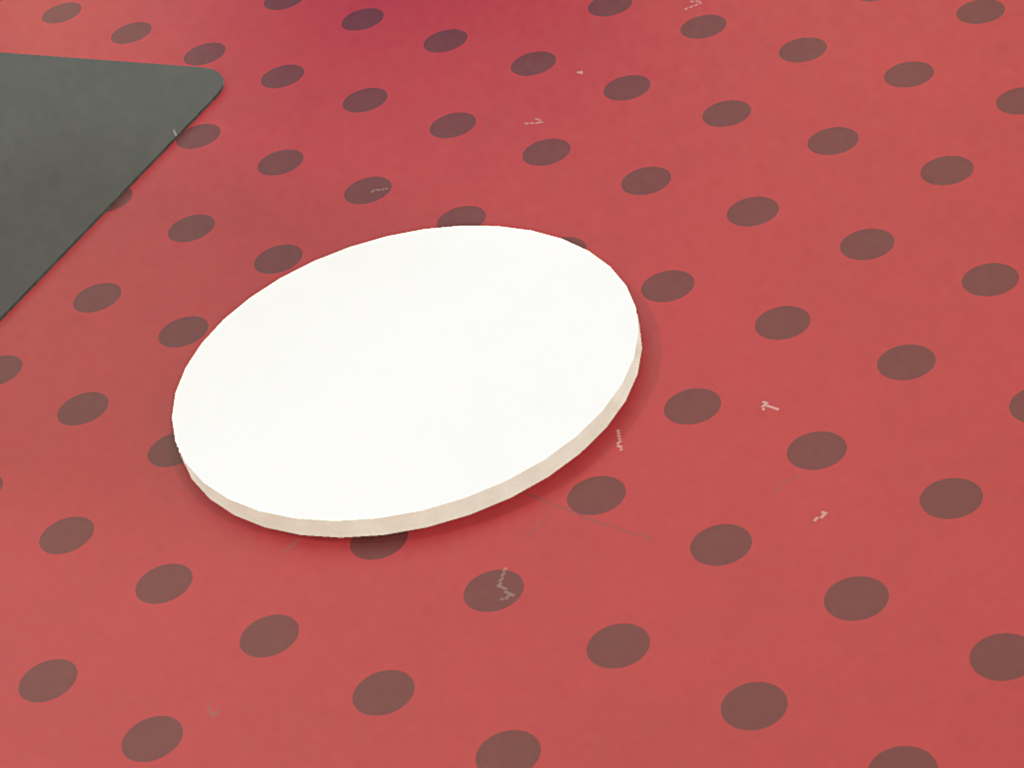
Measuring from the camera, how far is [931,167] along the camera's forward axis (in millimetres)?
497

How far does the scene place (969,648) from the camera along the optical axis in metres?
0.39

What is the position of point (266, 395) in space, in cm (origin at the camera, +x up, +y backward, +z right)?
(-0.2, -47.5, -4.7)

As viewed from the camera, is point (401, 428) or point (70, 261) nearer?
point (401, 428)

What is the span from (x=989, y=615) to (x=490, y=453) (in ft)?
0.32

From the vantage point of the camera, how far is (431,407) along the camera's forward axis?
46.1cm

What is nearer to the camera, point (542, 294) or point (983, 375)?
point (983, 375)

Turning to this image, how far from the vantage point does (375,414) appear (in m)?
0.46

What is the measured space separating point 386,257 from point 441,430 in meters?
0.06

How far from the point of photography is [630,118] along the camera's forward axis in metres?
0.54

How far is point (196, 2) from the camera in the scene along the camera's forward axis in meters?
0.62

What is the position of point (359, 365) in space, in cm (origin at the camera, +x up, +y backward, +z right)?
(0.4, -47.7, -2.9)

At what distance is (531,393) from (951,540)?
0.09 metres

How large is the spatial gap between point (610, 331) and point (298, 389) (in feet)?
0.20

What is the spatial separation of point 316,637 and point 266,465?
0.05 m

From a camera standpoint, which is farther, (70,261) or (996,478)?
(70,261)

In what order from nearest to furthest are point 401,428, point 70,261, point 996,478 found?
point 996,478
point 401,428
point 70,261

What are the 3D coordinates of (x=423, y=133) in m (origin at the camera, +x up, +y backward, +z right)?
(0.056, -0.550, -0.020)

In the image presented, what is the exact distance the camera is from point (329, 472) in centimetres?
45.2

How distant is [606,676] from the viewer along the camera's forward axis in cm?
40.0

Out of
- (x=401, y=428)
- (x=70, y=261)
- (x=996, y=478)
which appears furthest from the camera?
(x=70, y=261)

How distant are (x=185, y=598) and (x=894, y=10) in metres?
0.22

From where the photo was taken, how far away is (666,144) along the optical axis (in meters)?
0.53
